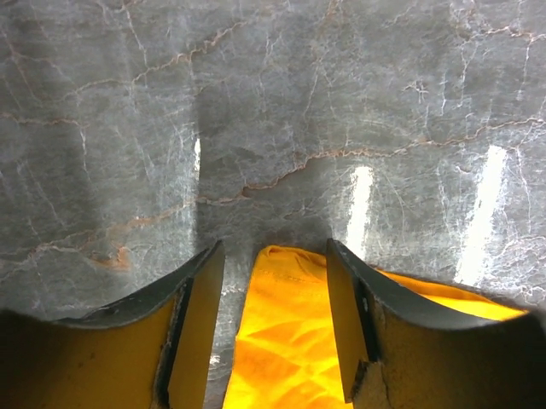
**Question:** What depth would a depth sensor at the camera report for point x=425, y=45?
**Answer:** About 5.0 inches.

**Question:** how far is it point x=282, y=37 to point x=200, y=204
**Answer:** About 3.0 inches.

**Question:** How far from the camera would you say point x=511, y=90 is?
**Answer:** About 5.3 inches.

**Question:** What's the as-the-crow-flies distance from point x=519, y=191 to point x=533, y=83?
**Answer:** About 1.8 inches.

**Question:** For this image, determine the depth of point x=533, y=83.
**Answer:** About 5.2 inches.

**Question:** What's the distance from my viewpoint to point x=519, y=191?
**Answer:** About 5.8 inches.

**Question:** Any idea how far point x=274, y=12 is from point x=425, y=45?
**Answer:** About 2.3 inches.

